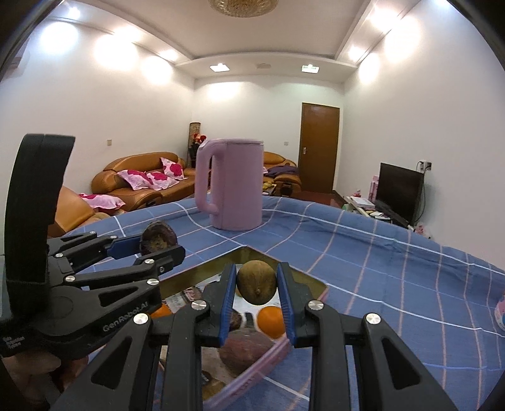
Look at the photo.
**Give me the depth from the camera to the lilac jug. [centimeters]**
It's 44.7 cm away.

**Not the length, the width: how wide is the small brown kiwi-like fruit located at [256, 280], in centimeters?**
About 2.7 cm.

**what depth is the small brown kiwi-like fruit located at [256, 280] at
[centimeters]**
The camera is 11.1 cm from the small brown kiwi-like fruit located at [256, 280].

